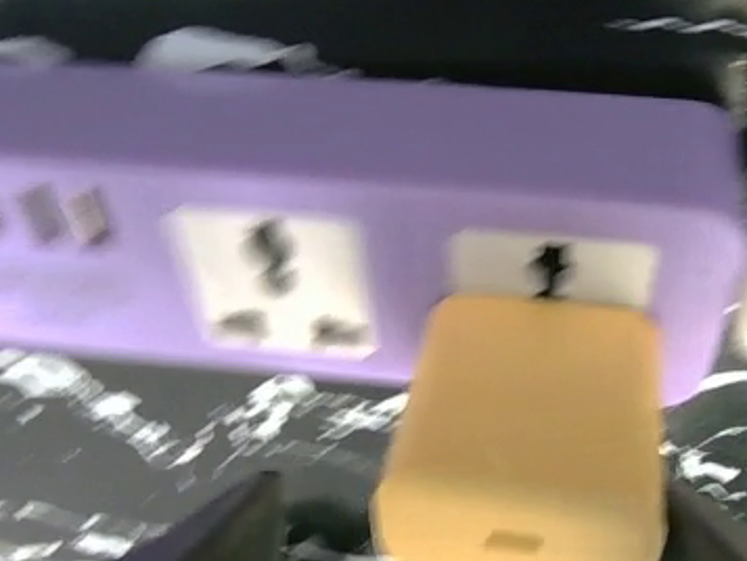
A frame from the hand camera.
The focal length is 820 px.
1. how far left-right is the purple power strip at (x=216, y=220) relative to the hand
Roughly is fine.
left by 0.04 m
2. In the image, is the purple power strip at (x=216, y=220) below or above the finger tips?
above
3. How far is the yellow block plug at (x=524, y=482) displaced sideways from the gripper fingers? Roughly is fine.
right by 0.01 m
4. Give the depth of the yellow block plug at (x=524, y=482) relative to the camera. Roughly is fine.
0.12 m
